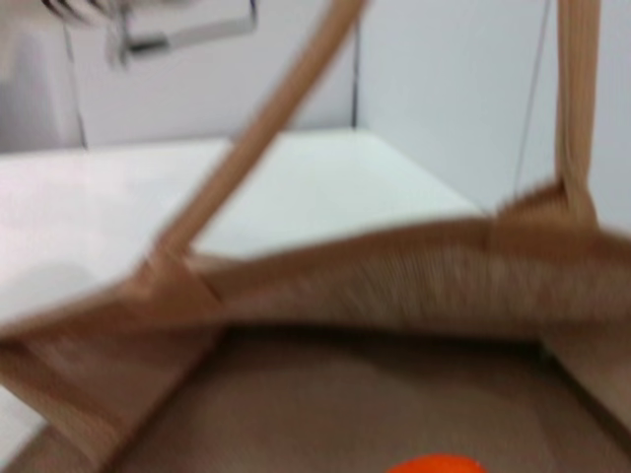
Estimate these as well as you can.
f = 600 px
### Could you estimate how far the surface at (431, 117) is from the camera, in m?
0.738 meters.

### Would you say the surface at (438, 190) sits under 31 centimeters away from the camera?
No.

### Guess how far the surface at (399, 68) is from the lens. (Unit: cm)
79.7 centimeters.

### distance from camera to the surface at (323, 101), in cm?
92.6 centimeters.

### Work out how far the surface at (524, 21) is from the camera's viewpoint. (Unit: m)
0.552 meters.

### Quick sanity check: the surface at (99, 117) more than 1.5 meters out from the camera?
No.

